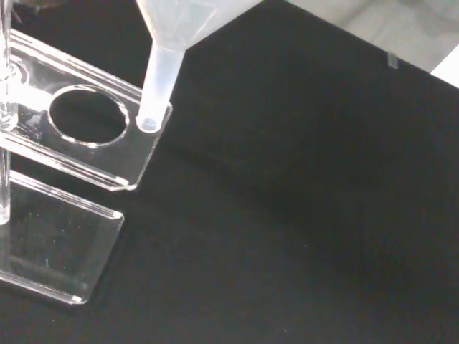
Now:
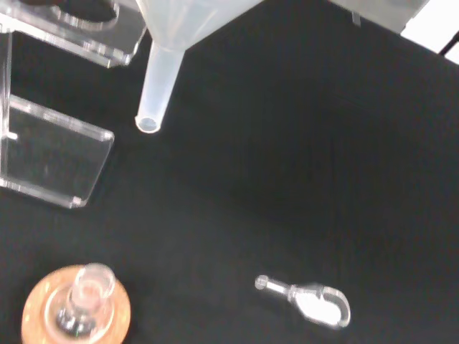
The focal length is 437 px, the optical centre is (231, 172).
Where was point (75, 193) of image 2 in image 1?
[77, 286]
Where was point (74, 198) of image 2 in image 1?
[75, 294]
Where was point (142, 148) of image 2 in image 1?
[154, 226]
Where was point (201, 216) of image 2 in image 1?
[214, 307]
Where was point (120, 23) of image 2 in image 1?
[130, 136]
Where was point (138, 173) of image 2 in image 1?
[148, 257]
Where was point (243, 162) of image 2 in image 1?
[264, 238]
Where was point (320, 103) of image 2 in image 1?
[350, 162]
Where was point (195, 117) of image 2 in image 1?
[214, 185]
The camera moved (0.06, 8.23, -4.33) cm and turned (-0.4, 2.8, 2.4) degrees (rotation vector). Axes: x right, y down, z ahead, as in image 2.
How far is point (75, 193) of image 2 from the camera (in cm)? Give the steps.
Same point in image 1: (77, 286)
Lens distortion: small
Without the rotation = (77, 286) rotated by (0.4, -2.8, -2.4) degrees = (58, 292)
Parallax in y = 292 − 193 = 99 px
Pixels from centre = 292 − 172 = 120 px
Depth = (focal length × move down − pixels from centre × move ahead) ÷ parallax = (437 × 8.23 − 120 × (-4.33)) ÷ 99 = (3596.51 − (-519.6)) ÷ 99 = 4116.11 ÷ 99 = 41.6 cm
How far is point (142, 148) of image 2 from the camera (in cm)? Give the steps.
Same point in image 1: (154, 226)
Lens distortion: small
Without the rotation = (154, 226) rotated by (0.4, -2.8, -2.4) degrees = (134, 227)
Parallax in y = 227 − 148 = 79 px
Pixels from centre = 227 − 172 = 55 px
Depth = (focal length × move down − pixels from centre × move ahead) ÷ parallax = (437 × 8.23 − 55 × (-4.33)) ÷ 79 = (3596.51 − (-238.15)) ÷ 79 = 3834.66 ÷ 79 = 48.5 cm
